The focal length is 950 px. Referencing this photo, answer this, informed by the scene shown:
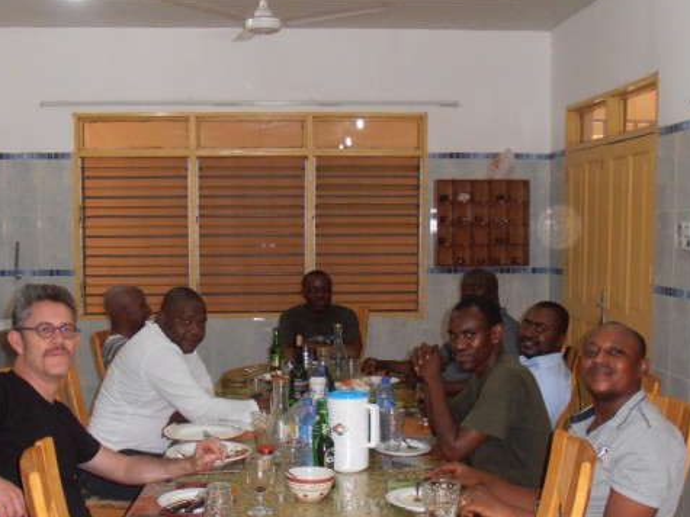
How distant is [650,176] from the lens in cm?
540

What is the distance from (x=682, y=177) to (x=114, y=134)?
401 centimetres

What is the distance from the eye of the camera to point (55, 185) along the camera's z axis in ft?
22.8

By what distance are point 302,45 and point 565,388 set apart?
3.85m

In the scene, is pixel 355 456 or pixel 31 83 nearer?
pixel 355 456

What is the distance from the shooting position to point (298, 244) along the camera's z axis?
280 inches

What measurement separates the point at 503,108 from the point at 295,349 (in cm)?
279

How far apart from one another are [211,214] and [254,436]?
3.97 m

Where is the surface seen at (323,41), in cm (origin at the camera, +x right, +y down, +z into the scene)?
(-16, -157, 700)

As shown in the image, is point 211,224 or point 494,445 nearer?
point 494,445

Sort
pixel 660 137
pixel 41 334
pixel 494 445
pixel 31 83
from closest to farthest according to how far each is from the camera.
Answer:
pixel 41 334 < pixel 494 445 < pixel 660 137 < pixel 31 83

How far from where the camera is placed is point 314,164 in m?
7.06

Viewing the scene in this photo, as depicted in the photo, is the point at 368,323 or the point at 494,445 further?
the point at 368,323

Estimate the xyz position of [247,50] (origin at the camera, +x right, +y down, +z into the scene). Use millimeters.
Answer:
(-704, -1502, 6951)

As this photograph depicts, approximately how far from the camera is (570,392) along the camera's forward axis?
400cm

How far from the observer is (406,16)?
6611 millimetres

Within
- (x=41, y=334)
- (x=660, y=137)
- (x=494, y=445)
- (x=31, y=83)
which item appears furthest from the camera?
(x=31, y=83)

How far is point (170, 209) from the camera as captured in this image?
703 centimetres

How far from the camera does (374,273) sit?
714cm

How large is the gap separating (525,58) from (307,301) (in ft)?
8.55

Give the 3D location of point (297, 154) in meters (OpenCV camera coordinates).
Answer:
(-0.35, -0.76, 7.04)

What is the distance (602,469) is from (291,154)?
4.82 metres

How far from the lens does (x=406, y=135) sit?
280 inches
